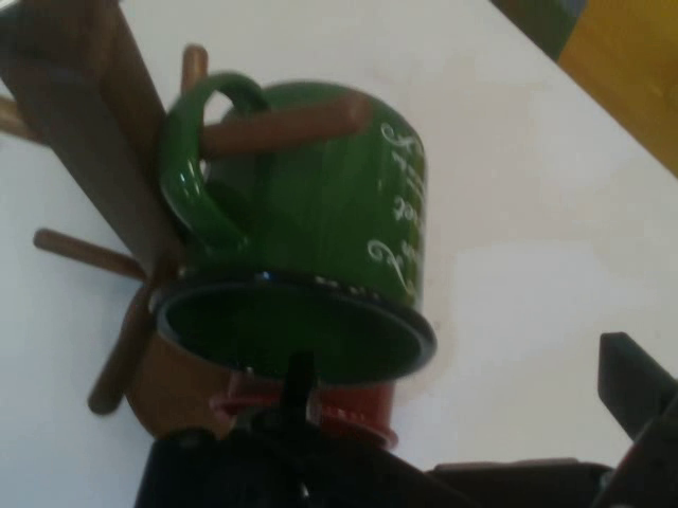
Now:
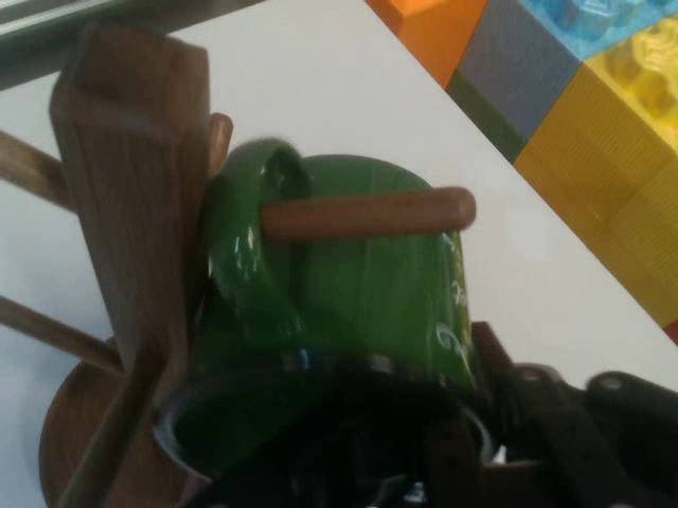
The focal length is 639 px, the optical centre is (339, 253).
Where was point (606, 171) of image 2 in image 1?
[661, 41]
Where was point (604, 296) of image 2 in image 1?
[639, 173]
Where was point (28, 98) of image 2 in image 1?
hidden
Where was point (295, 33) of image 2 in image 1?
out of view
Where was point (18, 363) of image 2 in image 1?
[91, 288]
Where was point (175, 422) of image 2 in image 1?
[167, 317]
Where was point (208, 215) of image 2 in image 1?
[160, 141]
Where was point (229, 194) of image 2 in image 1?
[175, 121]
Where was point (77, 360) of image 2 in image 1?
[141, 281]
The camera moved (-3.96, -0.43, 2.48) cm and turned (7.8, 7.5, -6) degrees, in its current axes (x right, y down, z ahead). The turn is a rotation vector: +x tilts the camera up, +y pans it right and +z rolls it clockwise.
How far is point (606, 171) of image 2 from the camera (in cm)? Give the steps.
In image 1: (661, 41)
Lens distortion: small
With the camera's turn undone = (661, 41) rotated by (-7.8, -7.5, 6) degrees = (568, 170)
Parallax in x = 568 − 606 = -38 px
Pixels from centre = 568 − 339 = 229 px
Depth = (focal length × move right − pixels from centre × move ahead) ÷ parallax = (639 × (-3.96) − 229 × 2.48) ÷ (-38) = (-2530.44 − 567.92) ÷ (-38) = -3098.36 ÷ (-38) = 81.5 cm
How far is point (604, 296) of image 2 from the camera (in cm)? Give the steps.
In image 1: (639, 173)
Lens distortion: small
With the camera's turn undone = (639, 173) rotated by (-7.8, -7.5, 6) degrees = (543, 288)
Parallax in x = 543 − 604 = -61 px
Pixels from centre = 543 − 339 = 204 px
Depth = (focal length × move right − pixels from centre × move ahead) ÷ parallax = (639 × (-3.96) − 204 × 2.48) ÷ (-61) = (-2530.44 − 505.92) ÷ (-61) = -3036.36 ÷ (-61) = 49.8 cm
